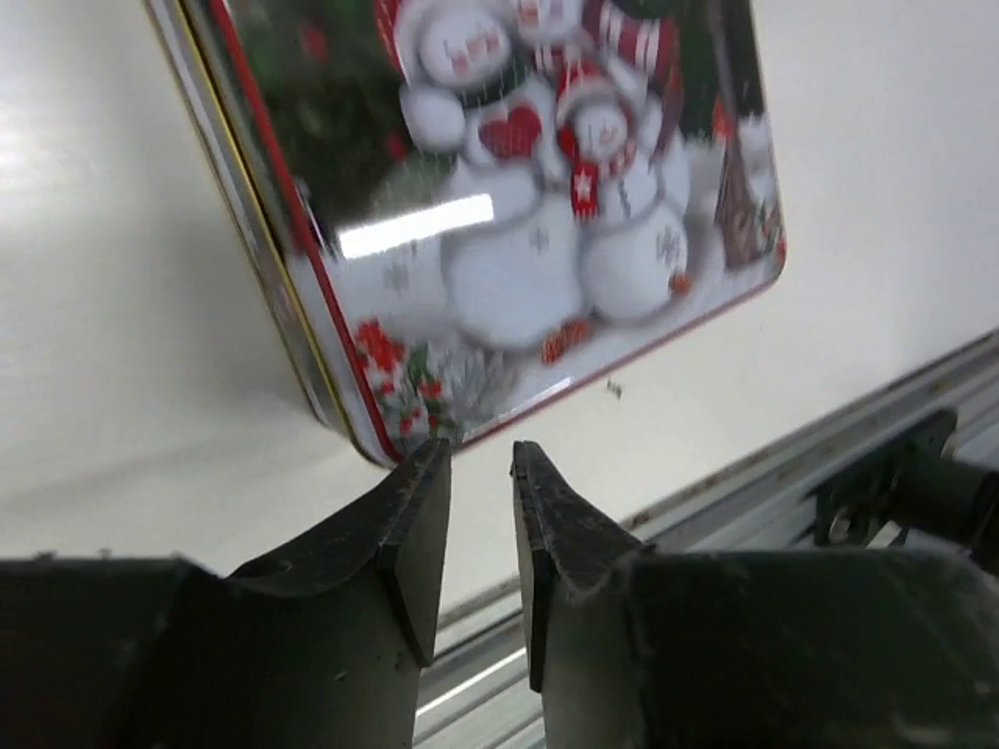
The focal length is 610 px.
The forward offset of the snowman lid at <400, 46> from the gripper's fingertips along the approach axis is 6.2 cm.
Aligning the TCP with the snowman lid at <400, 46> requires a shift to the left.
